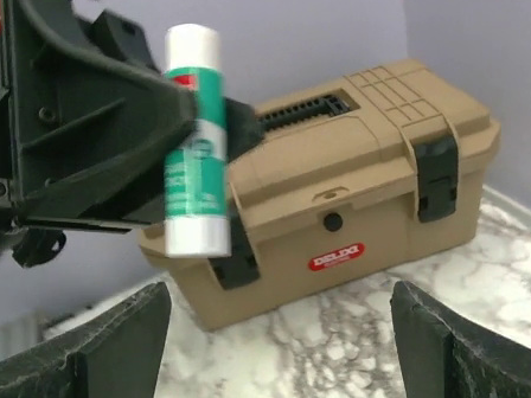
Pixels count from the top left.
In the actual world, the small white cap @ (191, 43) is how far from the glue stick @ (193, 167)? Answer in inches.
approximately 1.6 inches
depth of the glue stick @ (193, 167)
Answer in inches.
approximately 5.7 inches
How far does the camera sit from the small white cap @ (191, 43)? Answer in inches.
approximately 5.8 inches
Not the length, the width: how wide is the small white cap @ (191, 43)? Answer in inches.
approximately 0.7 inches
